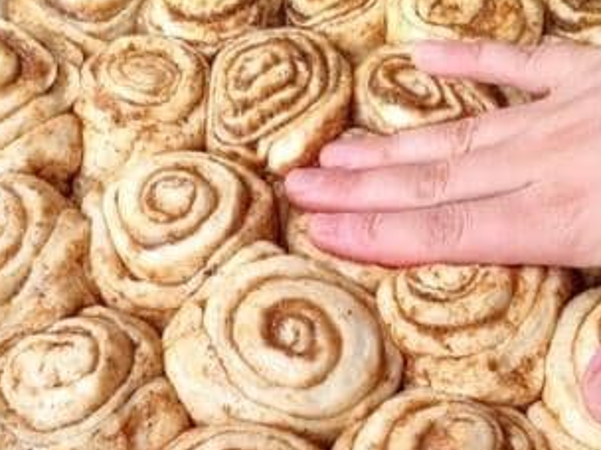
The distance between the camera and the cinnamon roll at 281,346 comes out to 55.3 cm.
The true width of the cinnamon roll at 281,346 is 6.8 cm.
